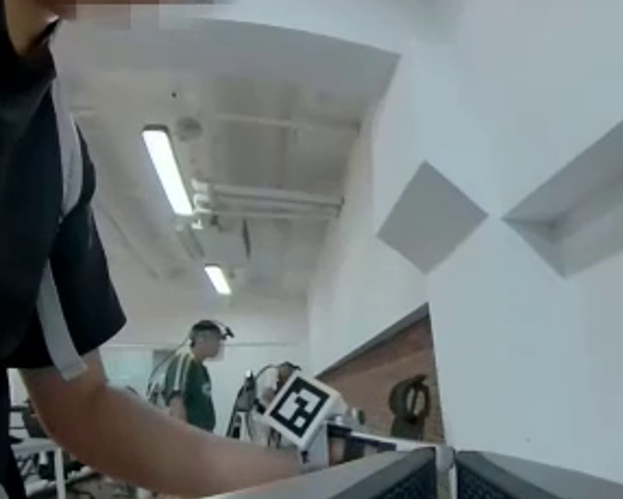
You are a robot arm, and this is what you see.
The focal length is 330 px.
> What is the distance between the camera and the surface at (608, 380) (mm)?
440
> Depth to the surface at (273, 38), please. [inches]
39.9
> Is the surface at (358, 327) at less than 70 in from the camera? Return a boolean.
false
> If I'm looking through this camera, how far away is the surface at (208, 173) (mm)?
3458
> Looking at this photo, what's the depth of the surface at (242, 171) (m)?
3.417
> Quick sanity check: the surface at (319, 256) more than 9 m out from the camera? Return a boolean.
false
